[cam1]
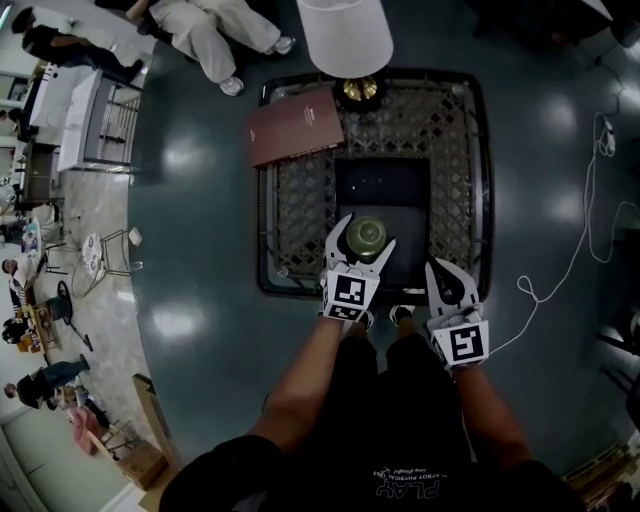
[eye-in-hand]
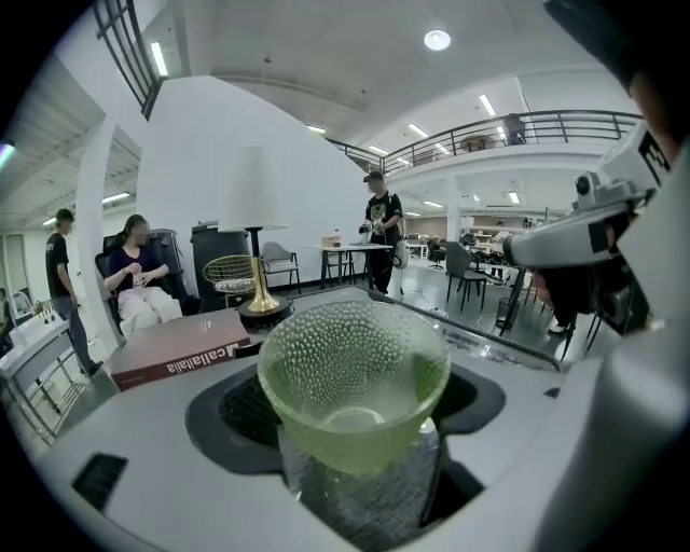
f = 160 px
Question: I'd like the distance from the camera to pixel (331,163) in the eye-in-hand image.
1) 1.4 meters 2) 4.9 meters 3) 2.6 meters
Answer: 3)

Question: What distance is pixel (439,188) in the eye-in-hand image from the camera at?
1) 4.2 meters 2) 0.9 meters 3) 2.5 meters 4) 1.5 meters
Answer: 1)

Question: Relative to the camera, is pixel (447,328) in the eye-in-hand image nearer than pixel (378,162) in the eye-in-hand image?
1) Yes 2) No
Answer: 1)

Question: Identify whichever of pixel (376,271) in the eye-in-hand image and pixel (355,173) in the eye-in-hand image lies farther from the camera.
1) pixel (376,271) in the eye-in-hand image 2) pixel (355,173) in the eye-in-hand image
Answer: 2)

